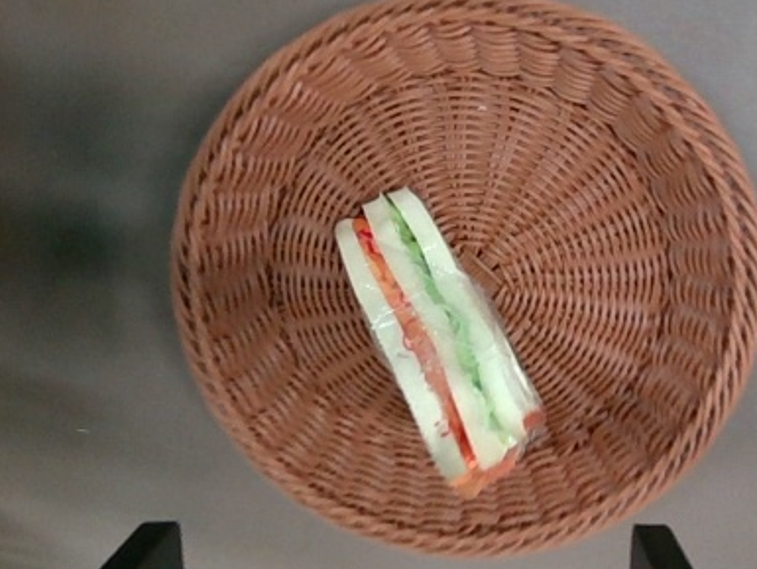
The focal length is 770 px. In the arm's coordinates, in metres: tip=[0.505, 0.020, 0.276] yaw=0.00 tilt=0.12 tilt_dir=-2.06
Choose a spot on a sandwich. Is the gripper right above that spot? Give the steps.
Sandwich: pixel (435, 329)
Going straight down, the gripper lands at: (466, 282)
Offset right in the image ≈ -0.013 m
Offset up in the image ≈ -0.017 m
Image right, in the arm's axes = (cos(yaw), sin(yaw)) = (cos(0.00), sin(0.00)) = (1.000, 0.000)
Image up, in the arm's axes = (-sin(yaw), cos(yaw)) = (0.000, 1.000)
Move = offset right · image right + offset up · image up = -0.013 · (1.000, 0.000) + (-0.017) · (0.000, 1.000) = (-0.013, -0.017) m
Goal = tip + move = (0.505, 0.020) + (-0.013, -0.017) = (0.492, 0.003) m
Distance to move = √((-0.013)² + (-0.017)²) = 0.021 m
Lined up (within 0.02 m)? 0.021 ≥ 0.02, so no
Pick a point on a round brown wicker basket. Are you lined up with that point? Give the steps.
Round brown wicker basket: pixel (661, 184)
Going straight down, the gripper lands at: (466, 282)
Offset right in the image ≈ 0.097 m
Offset up in the image ≈ 0.040 m
Image right, in the arm's axes = (cos(yaw), sin(yaw)) = (cos(0.00), sin(0.00)) = (1.000, 0.000)
Image up, in the arm's axes = (-sin(yaw), cos(yaw)) = (0.000, 1.000)
Move = offset right · image right + offset up · image up = 0.097 · (1.000, 0.000) + 0.040 · (0.000, 1.000) = (0.097, 0.040) m
Goal = tip + move = (0.505, 0.020) + (0.097, 0.040) = (0.602, 0.060) m
Distance to move = √(0.097² + 0.040²) = 0.105 m
Lined up (within 0.02 m)? 0.105 ≥ 0.02, so no
